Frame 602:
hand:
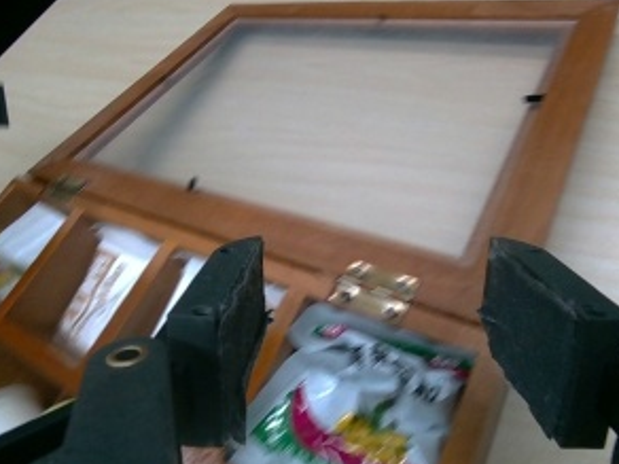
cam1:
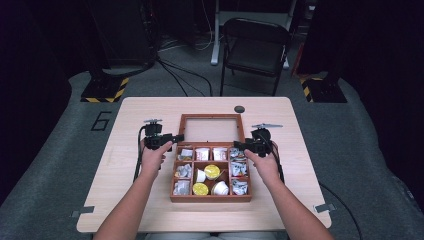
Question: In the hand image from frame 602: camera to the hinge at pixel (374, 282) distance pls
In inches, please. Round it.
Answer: 6 inches

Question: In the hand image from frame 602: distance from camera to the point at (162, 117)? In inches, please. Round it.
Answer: 13 inches

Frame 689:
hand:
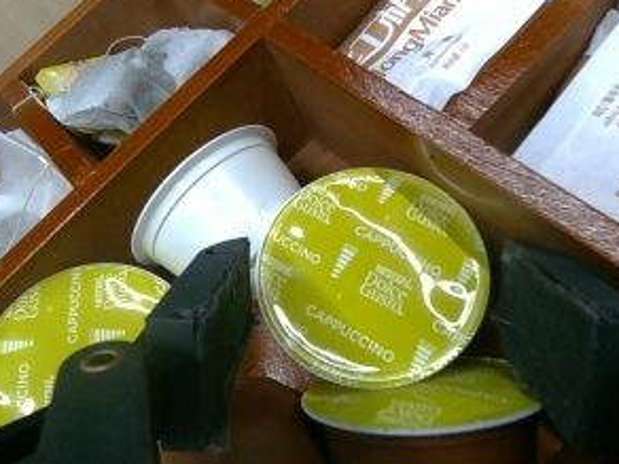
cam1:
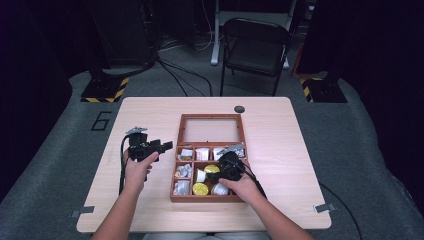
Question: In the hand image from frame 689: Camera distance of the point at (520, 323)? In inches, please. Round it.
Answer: 3 inches

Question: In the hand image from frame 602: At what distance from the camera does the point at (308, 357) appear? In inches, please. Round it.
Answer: 6 inches

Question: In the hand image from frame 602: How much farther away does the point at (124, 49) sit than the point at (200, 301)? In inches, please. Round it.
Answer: 13 inches

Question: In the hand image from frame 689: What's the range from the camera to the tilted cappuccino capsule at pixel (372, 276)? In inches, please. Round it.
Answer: 4 inches

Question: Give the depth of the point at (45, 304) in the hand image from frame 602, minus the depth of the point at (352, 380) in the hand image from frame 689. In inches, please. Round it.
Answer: 4 inches

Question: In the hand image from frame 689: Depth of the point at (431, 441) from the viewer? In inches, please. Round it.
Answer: 3 inches

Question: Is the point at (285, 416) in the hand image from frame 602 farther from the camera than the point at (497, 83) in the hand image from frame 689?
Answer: yes

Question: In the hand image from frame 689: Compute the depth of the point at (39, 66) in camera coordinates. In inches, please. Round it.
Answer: 6 inches

